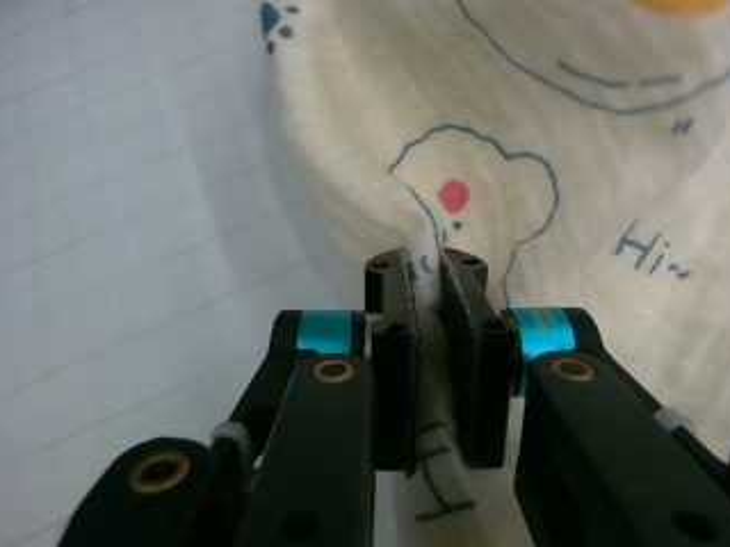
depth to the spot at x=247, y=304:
0.137 meters
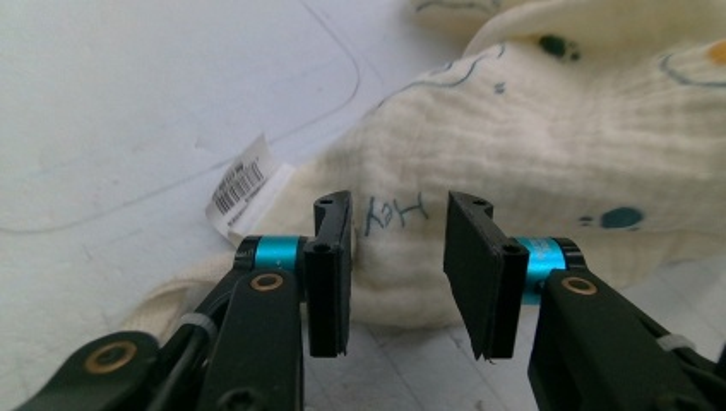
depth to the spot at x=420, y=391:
0.103 meters
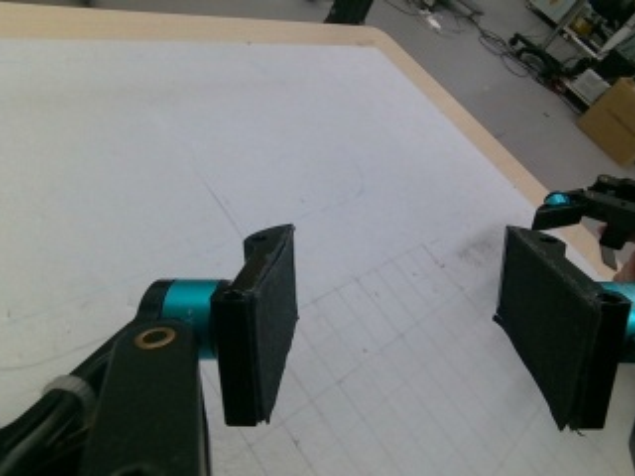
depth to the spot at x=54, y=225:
0.237 meters
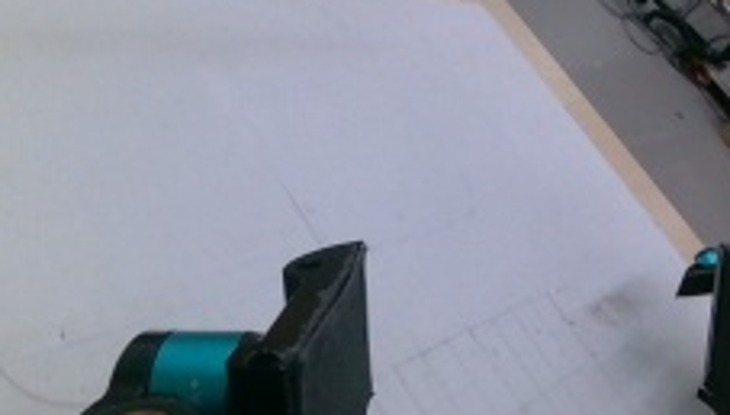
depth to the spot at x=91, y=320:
0.258 meters
